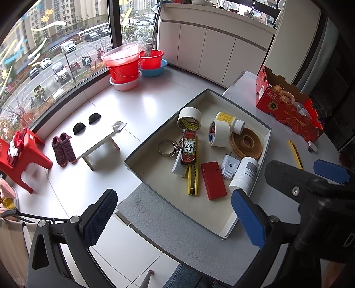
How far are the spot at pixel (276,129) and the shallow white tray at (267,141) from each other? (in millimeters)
133 mm
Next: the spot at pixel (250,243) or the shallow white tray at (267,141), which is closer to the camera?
Looks like the spot at pixel (250,243).
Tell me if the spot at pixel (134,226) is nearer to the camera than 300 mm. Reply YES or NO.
YES
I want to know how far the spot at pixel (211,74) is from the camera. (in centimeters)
Its depth is about 119.3 cm.
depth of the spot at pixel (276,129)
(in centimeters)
Estimated at 33.4 cm.
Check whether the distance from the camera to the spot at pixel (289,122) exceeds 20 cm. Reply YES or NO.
YES
